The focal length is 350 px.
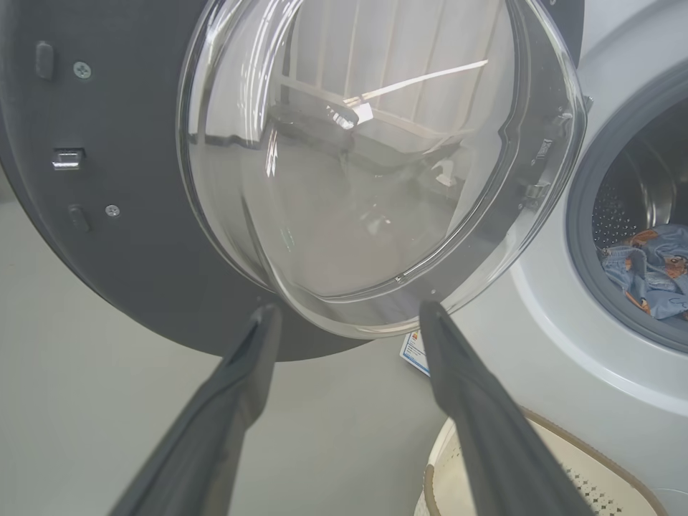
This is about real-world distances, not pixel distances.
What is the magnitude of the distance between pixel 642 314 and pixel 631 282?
0.046 meters

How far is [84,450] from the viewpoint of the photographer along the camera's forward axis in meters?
0.436

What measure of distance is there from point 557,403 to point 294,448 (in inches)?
14.58

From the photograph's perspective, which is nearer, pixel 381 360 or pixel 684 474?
pixel 684 474

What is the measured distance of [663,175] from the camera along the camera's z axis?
532 millimetres

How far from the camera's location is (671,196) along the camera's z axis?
0.532 metres

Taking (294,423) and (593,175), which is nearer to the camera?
(593,175)

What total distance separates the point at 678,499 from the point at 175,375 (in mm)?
707

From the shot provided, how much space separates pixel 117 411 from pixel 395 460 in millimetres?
387

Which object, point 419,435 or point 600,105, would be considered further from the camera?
point 419,435

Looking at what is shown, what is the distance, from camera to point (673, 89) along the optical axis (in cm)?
30.2

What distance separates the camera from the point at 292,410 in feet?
1.744

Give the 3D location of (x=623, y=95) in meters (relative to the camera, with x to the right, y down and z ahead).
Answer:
(0.282, -0.164, 0.329)

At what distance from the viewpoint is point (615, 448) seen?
447 millimetres

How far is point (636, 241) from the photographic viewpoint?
453 millimetres

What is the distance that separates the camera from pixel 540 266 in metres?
0.445

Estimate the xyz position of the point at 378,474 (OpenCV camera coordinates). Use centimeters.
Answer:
(4.8, 29.6, 48.1)

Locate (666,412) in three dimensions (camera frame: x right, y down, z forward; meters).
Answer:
(0.387, 0.186, 0.393)

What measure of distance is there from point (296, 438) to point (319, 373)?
115 mm

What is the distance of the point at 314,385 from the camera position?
0.572 m

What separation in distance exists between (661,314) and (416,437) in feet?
1.210
